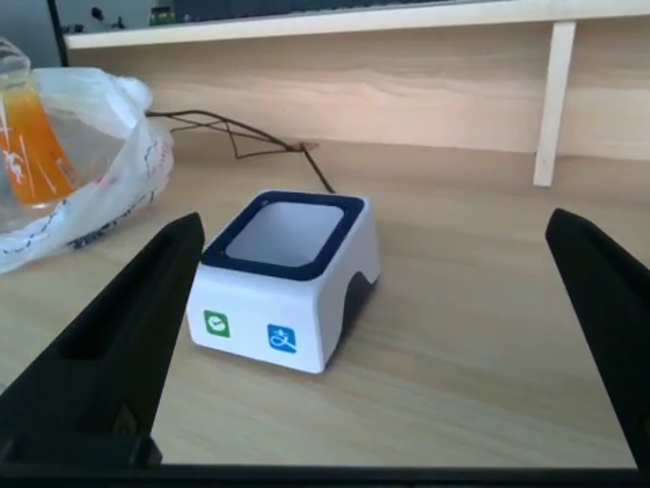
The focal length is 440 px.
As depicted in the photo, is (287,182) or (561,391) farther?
(287,182)

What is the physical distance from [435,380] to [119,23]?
0.721m

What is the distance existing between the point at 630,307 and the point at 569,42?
389 mm

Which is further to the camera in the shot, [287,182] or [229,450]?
[287,182]

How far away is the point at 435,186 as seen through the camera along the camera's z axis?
1.580ft

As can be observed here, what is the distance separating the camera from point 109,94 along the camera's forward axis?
0.543 meters

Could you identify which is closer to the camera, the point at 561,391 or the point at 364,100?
the point at 561,391

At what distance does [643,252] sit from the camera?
1.078ft

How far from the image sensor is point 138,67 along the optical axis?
77.3cm

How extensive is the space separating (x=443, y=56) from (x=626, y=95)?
205 mm

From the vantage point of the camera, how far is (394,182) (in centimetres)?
50.4

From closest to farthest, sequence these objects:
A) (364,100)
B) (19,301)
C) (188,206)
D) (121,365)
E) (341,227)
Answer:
1. (121,365)
2. (341,227)
3. (19,301)
4. (188,206)
5. (364,100)

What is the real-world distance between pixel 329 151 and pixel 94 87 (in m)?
0.306

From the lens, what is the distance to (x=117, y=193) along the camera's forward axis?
0.454 metres

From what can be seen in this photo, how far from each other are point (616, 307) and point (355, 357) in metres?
0.204

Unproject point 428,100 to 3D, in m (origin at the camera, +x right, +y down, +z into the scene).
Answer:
(0.135, -0.186, 0.566)

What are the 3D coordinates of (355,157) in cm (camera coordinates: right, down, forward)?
(4.1, -11.5, 59.0)

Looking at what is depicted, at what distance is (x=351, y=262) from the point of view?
0.926 ft

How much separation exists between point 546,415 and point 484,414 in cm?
3.2

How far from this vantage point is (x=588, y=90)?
459 millimetres

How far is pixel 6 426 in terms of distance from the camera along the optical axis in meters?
0.064

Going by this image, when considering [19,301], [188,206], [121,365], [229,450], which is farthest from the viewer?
[188,206]

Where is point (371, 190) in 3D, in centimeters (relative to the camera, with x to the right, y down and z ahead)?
(5.3, -6.0, 49.4)
